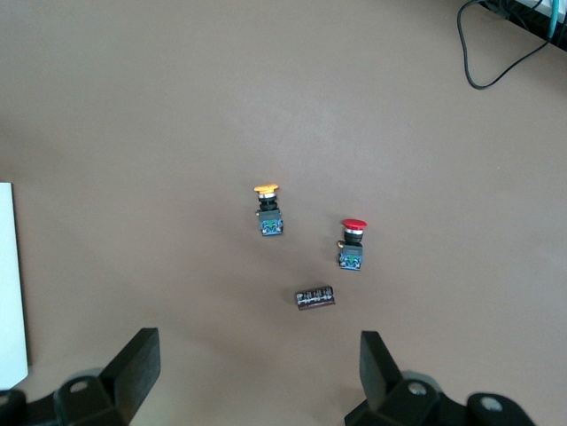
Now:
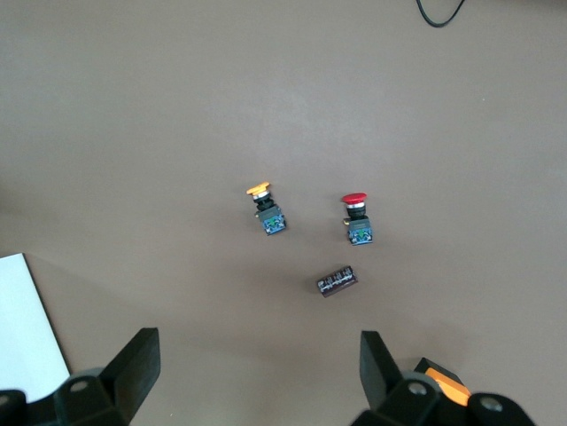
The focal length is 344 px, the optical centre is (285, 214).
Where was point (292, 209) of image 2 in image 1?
[293, 218]
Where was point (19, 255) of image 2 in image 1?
[7, 184]
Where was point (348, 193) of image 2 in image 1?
[350, 218]
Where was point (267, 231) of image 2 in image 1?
[263, 231]
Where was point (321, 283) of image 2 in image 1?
[299, 296]
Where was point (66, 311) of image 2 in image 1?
[39, 254]
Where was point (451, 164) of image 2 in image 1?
[452, 218]
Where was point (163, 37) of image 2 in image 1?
[216, 16]
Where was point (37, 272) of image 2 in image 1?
[20, 207]
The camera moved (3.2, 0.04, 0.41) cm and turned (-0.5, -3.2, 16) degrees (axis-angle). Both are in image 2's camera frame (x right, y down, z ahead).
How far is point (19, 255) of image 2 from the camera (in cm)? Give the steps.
In image 1: (7, 184)
Lens distortion: small
With the camera's turn undone = (7, 184) rotated by (0.5, 3.2, -16) degrees = (39, 254)
Parallax in x = 39 - 19 = 20 px
Pixels from centre = 39 - 285 = -246 px
Depth = (focal length * move right - pixels from centre * move ahead) / parallax = (344 * 3.2 - (-246) * 0.41) / 20 = (1100.8 - (-100.86)) / 20 = 1201.66 / 20 = 60.1 cm
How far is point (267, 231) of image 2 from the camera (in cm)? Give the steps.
In image 1: (263, 231)
Lens distortion: small
With the camera's turn undone = (263, 231) rotated by (0.5, 3.2, -16) degrees = (287, 231)
Parallax in x = 287 - 267 = 20 px
Pixels from centre = 287 - 285 = 2 px
Depth = (focal length * move right - pixels from centre * move ahead) / parallax = (344 * 3.2 - 2 * 0.41) / 20 = (1100.8 - 0.82) / 20 = 1099.98 / 20 = 55.0 cm
